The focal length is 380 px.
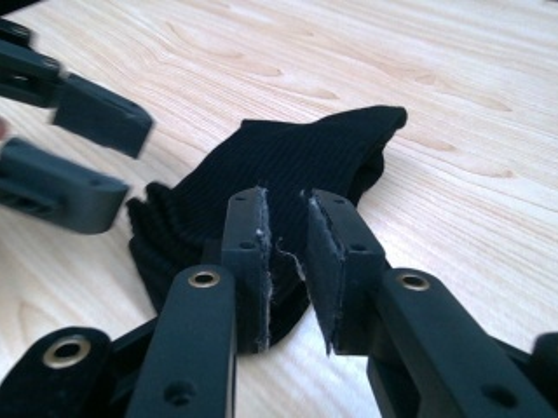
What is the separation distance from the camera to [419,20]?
1.100ft

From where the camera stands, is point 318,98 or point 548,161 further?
point 318,98

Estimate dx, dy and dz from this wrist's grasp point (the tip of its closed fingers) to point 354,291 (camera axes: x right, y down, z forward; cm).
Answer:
(1.3, 1.0, -3.5)

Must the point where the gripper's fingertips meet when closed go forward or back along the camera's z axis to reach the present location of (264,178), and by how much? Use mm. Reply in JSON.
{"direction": "forward", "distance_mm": 84}

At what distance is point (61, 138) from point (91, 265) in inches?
4.35

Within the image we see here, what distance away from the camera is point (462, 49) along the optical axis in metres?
0.302

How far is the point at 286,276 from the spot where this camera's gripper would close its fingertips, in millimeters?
62

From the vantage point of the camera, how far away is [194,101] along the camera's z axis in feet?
0.874

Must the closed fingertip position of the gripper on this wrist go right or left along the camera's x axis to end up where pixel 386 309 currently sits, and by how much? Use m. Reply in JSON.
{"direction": "right", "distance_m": 0.018}

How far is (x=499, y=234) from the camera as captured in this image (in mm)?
192

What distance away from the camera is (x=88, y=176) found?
4.60 inches

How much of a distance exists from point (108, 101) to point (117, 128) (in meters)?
0.011

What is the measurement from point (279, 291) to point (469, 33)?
281 mm

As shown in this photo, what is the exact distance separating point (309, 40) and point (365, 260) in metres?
0.285

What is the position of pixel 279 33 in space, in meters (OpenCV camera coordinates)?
(0.000, -0.151, 0.326)

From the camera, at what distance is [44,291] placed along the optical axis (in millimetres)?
174

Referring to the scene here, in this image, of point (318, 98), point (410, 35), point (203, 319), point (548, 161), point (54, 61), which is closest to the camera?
point (203, 319)

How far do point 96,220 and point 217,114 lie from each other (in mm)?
152

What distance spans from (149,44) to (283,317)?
0.273m

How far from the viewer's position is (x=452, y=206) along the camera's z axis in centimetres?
20.4

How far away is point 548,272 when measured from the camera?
17.9 cm

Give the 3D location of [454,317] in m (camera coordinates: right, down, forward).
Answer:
(0.028, 0.018, 0.063)

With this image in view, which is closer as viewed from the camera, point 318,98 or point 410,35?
point 318,98

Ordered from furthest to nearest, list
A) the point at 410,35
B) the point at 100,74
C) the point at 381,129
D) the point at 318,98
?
the point at 410,35, the point at 100,74, the point at 318,98, the point at 381,129

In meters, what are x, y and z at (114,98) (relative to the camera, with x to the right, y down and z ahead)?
(-0.070, -0.047, 0.157)

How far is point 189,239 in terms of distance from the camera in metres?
0.177

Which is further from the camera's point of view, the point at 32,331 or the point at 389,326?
the point at 32,331
